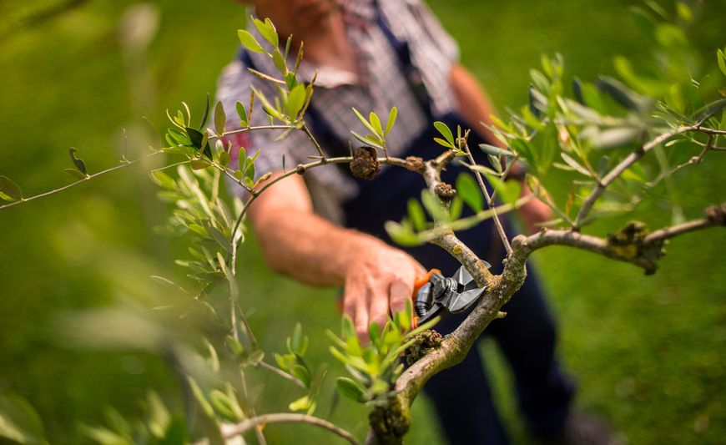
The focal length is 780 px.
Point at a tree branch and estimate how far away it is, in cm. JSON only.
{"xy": [631, 162], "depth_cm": 68.6}
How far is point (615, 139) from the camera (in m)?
0.60
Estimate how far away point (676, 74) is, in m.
0.60
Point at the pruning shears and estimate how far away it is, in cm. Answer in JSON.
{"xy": [444, 294], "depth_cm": 89.0}
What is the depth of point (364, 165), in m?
0.84
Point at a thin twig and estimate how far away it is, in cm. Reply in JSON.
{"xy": [289, 419], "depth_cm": 77.9}
